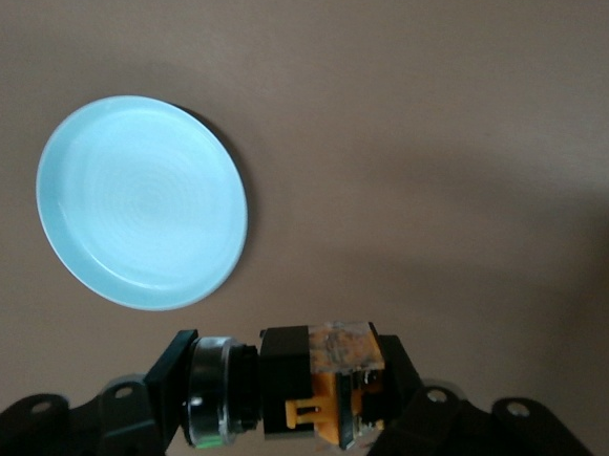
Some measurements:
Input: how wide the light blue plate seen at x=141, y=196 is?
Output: Side to side, the width of the light blue plate seen at x=141, y=196 is about 0.185 meters.
